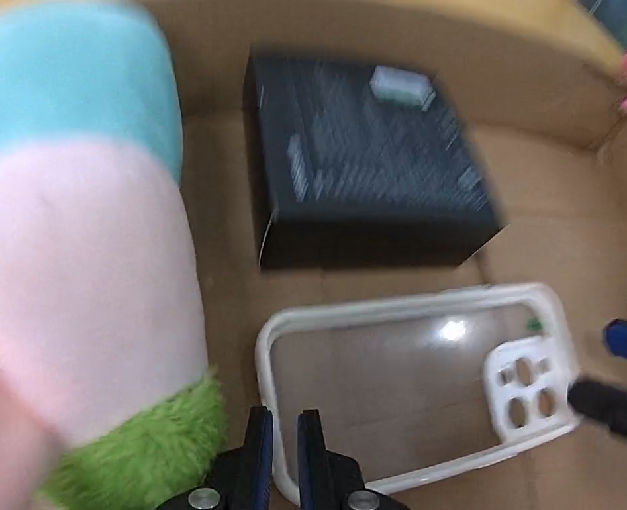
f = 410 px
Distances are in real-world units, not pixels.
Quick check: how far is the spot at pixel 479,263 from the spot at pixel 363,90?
3.9 in.
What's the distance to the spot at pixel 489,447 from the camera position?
5.9 in.
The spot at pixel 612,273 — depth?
8.6 in.
